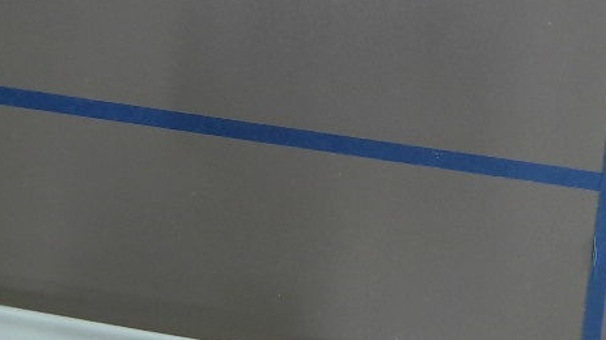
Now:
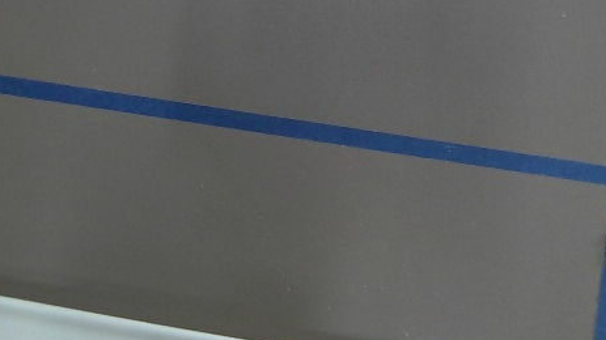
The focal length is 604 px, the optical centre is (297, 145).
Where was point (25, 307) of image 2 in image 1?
[18, 316]
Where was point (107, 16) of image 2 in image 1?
[99, 26]
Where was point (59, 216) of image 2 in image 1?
[51, 224]
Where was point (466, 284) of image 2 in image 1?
[455, 289]
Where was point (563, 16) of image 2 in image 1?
[549, 24]
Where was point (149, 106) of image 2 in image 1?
[141, 115]
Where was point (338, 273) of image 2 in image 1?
[328, 280]
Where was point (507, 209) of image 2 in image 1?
[495, 215]
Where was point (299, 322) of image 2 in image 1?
[290, 328]
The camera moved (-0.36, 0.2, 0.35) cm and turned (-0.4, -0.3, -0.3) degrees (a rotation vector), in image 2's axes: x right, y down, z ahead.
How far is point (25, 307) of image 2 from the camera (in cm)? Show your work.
Same point in image 1: (18, 316)
Lens distortion: small
With the camera's turn undone = (18, 316) rotated by (0.4, 0.3, 0.3) degrees = (21, 310)
Disparity in x = 21 − 25 = -4 px, too small to triangulate
Depth ≈ 32.0 cm
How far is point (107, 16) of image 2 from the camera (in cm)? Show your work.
Same point in image 1: (99, 26)
Lens distortion: small
With the camera's turn undone = (99, 26) rotated by (0.4, 0.3, 0.3) degrees = (103, 21)
Disparity in y = 21 − 16 = 5 px, too small to triangulate
Depth ≈ 33.2 cm
